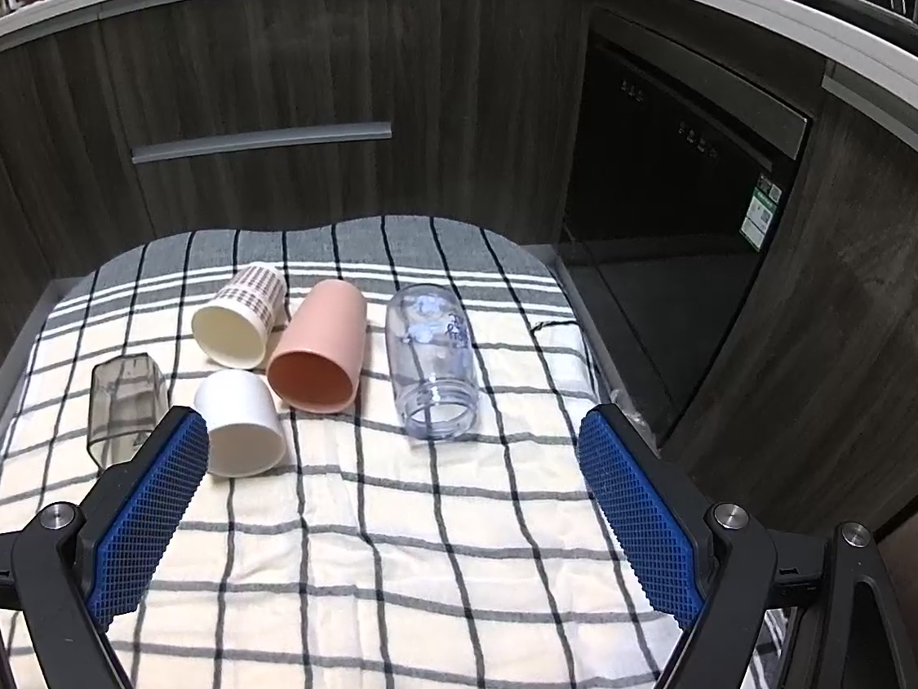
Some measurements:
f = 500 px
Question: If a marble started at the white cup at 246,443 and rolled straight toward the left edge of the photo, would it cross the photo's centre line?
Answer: no

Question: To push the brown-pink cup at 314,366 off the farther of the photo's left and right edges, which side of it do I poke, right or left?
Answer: left

